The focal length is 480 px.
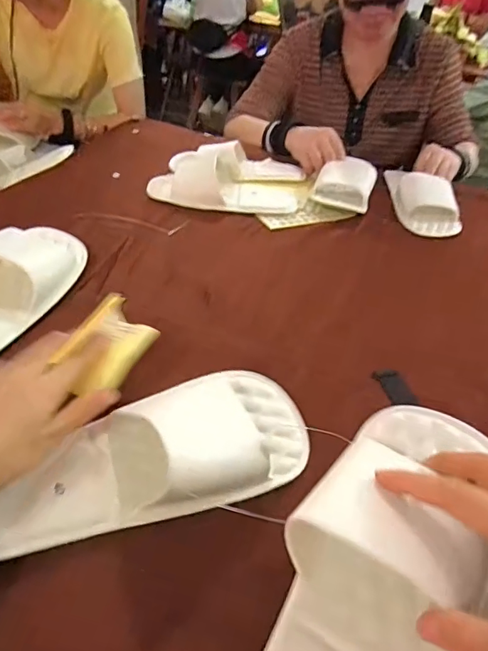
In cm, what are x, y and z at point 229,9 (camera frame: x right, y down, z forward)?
(-6.9, -147.5, 222.5)

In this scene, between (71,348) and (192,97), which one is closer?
(71,348)

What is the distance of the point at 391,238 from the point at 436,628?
58.0cm

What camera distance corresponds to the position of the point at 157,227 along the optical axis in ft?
2.246

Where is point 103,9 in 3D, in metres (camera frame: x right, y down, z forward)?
(-0.320, -0.722, 1.091)

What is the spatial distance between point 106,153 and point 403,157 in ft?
2.205

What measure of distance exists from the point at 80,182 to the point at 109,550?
592mm

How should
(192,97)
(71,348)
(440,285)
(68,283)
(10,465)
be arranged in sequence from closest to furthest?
(10,465) → (71,348) → (68,283) → (440,285) → (192,97)

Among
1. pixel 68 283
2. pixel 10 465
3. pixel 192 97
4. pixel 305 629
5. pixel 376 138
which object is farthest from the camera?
pixel 192 97

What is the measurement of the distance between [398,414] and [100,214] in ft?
1.680

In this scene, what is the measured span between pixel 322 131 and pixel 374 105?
0.987ft

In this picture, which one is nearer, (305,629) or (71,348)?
(305,629)

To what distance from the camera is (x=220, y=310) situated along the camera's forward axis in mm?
550

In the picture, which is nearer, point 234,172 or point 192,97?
point 234,172

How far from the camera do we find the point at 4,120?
3.387ft

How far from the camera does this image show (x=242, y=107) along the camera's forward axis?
1.015 metres

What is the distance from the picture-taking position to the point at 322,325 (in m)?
0.549

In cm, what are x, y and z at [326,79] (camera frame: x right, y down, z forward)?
(17.8, -53.1, 103.0)

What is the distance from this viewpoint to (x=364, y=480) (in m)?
0.293

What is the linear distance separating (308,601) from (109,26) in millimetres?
1248

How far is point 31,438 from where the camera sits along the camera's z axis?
33.4 centimetres

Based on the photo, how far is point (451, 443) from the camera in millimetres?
335

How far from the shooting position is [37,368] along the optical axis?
368 millimetres
